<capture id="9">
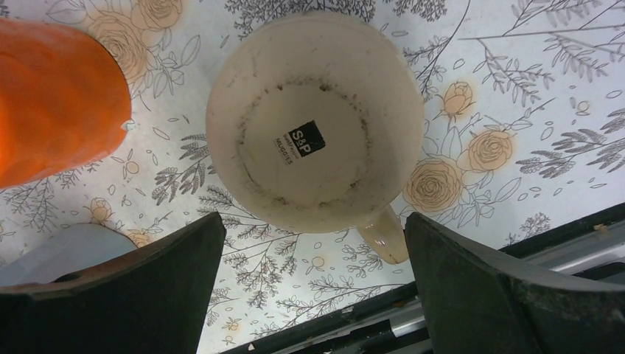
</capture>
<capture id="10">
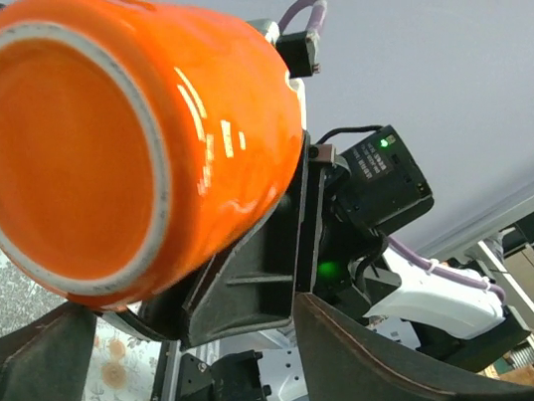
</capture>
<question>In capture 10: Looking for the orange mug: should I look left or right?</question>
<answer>left</answer>
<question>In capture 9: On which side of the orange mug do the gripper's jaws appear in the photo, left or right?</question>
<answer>right</answer>
